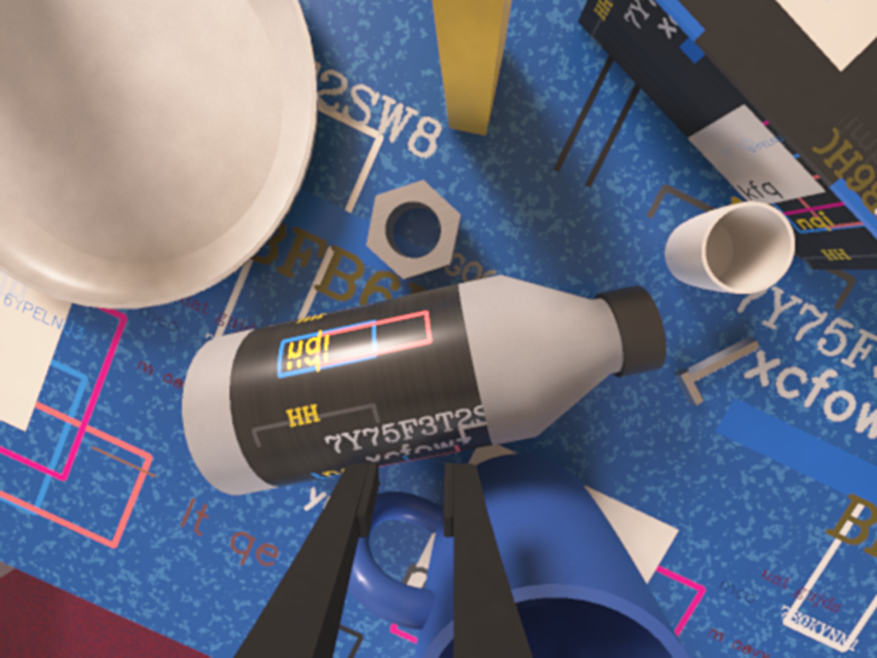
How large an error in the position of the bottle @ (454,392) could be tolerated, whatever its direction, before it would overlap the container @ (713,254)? 2 cm
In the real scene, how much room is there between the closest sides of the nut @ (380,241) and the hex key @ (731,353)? 10 cm
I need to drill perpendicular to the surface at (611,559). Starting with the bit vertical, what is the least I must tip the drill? 89 deg
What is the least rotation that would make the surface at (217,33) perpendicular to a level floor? 90 deg
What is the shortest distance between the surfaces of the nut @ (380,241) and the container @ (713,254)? 8 cm
